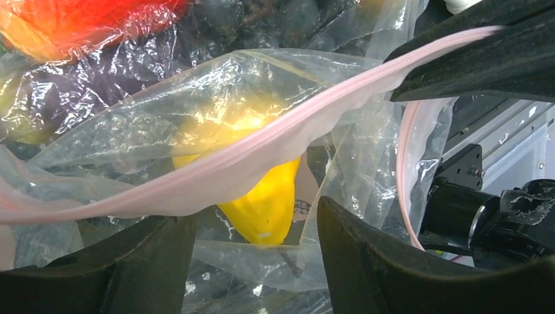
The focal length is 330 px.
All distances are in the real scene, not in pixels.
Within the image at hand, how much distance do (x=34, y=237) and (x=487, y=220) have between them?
14.11 inches

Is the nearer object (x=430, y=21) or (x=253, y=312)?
(x=253, y=312)

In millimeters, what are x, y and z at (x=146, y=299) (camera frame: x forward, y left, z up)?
(85, 35, -38)

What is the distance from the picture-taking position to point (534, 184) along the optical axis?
297 mm

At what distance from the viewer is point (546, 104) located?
1.649 ft

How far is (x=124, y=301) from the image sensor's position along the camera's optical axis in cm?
7.1

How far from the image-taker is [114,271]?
2.63 inches

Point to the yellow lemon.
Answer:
[263,198]

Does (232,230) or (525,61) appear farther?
(232,230)

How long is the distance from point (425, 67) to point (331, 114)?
0.028m

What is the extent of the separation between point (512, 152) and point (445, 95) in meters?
0.478

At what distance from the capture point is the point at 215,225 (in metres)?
0.235

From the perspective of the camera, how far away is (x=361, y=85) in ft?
0.301

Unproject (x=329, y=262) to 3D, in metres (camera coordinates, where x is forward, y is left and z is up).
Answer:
(0.125, -0.020, -0.040)

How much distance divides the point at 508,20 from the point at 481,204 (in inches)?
11.39

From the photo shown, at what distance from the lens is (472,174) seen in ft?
1.369

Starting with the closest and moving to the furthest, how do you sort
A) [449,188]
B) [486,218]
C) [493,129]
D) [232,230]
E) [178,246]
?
[178,246]
[232,230]
[486,218]
[449,188]
[493,129]

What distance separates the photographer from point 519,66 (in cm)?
8.2
